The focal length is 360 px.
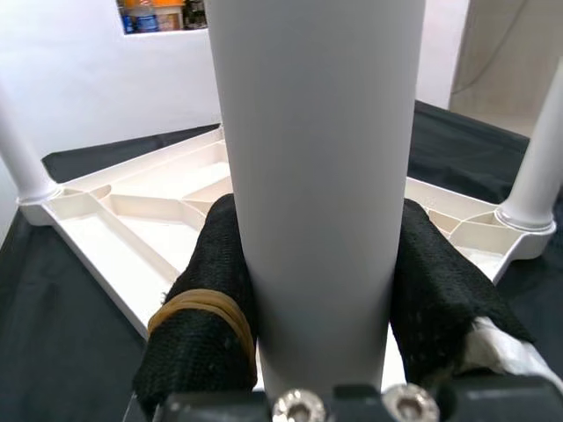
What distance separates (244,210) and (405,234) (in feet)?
0.110

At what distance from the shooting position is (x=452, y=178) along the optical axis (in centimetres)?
49.6

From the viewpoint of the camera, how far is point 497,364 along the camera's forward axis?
0.062 metres

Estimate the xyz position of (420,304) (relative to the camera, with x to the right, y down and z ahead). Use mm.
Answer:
(24, 17, 64)

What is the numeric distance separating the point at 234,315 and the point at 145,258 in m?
0.331

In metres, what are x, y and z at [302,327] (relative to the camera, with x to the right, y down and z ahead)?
(0.003, 0.023, 0.068)

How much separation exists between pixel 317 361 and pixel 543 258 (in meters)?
0.372

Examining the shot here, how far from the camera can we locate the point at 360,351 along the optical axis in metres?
0.074

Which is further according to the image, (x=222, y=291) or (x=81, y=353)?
(x=81, y=353)

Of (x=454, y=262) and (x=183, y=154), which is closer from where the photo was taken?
(x=454, y=262)

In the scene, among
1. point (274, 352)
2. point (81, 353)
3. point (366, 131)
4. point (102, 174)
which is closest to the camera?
point (366, 131)

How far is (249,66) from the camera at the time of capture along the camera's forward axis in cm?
5.4

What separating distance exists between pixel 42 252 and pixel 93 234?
0.053 m

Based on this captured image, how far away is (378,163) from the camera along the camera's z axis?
2.26 inches

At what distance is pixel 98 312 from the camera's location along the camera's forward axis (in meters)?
0.315

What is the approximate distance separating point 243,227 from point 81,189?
472mm

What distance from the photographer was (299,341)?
0.071m

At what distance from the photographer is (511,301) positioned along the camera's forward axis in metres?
0.314

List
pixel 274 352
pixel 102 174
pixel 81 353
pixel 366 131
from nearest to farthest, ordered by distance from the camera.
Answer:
pixel 366 131
pixel 274 352
pixel 81 353
pixel 102 174

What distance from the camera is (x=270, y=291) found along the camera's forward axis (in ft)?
0.219

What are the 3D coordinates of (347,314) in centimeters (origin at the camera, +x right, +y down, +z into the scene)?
(1.2, 2.0, 6.7)

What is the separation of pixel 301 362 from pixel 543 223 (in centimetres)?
38.5

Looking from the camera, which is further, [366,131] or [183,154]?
[183,154]
